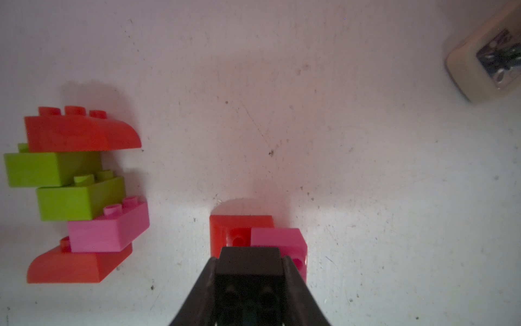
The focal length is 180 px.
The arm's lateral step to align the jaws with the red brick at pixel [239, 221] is 0.010 m to the left.
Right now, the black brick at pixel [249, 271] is 0.021 m from the gripper tips.
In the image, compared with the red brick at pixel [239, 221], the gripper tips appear lower.
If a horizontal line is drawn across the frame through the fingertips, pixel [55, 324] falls below it.
